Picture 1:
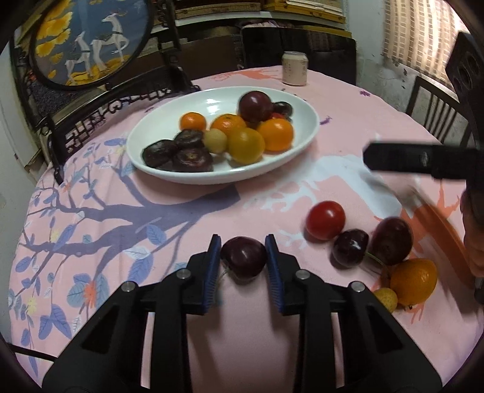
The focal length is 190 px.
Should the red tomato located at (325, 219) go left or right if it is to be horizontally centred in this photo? Left
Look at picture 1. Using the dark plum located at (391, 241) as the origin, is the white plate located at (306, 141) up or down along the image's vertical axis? Up
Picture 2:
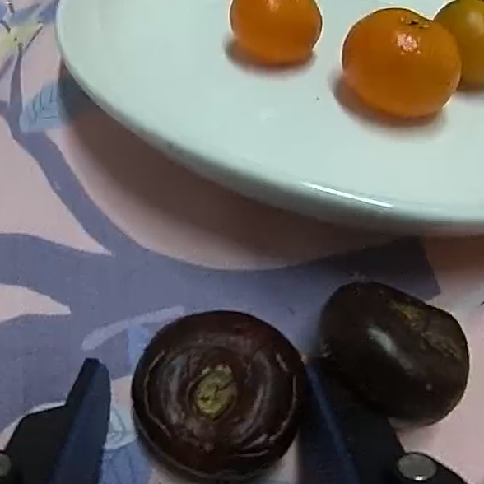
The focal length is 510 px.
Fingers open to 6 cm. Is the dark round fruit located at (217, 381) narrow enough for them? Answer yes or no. Yes
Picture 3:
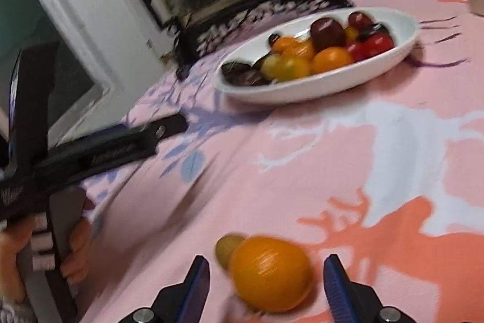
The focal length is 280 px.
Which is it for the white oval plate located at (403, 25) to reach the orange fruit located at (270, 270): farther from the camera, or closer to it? Closer
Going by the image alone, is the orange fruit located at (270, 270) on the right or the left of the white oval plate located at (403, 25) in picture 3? Left
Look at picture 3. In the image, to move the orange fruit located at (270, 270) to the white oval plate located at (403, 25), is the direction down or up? Up
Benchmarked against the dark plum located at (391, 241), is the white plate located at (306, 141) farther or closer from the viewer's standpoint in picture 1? Farther
